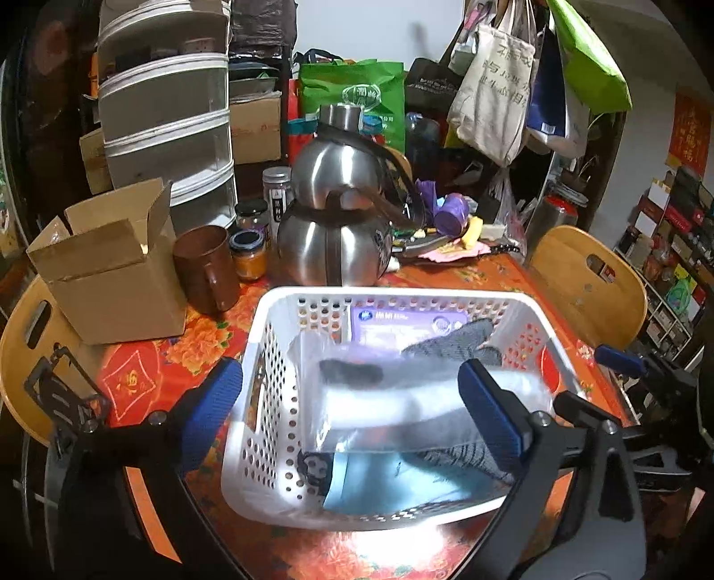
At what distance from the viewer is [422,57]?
36.60 inches

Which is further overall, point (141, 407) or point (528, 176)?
point (528, 176)

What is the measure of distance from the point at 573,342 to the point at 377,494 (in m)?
0.463

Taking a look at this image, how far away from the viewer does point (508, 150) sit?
59.8cm

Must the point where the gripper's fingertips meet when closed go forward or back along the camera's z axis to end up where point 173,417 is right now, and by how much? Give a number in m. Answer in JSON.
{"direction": "back", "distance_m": 0.063}

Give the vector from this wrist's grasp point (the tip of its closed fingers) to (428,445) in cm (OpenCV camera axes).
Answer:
(4.5, 5.9, 0.2)

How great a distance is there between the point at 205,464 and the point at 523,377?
0.334 metres

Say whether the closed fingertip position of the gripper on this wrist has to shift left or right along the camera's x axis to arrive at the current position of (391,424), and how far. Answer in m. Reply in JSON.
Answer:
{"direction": "right", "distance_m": 0.022}

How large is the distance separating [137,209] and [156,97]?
168 mm

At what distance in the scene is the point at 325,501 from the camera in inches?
5.83

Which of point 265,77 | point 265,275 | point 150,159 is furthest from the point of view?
point 265,77

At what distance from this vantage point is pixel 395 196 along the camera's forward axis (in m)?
0.341

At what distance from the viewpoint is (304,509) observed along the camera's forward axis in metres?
0.189

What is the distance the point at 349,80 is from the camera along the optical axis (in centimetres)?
74.2

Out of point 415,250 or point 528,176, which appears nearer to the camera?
point 415,250

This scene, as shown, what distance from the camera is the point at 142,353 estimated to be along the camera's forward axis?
311 mm

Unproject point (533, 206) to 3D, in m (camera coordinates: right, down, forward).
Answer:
(0.608, -0.251, 0.738)

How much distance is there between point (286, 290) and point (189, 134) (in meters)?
0.285

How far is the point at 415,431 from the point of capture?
0.133 meters

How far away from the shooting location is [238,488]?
12.3 centimetres

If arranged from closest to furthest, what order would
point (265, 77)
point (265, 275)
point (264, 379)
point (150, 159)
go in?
point (264, 379) < point (150, 159) < point (265, 275) < point (265, 77)

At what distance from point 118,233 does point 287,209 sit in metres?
0.225

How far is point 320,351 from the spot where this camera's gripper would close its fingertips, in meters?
0.023

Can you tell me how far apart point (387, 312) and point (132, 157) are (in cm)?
41.0

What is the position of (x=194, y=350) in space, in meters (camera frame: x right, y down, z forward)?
(-0.217, 0.095, 0.332)

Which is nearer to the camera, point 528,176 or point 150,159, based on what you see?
point 150,159

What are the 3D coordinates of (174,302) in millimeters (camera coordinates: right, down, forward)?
(-242, 29, 322)
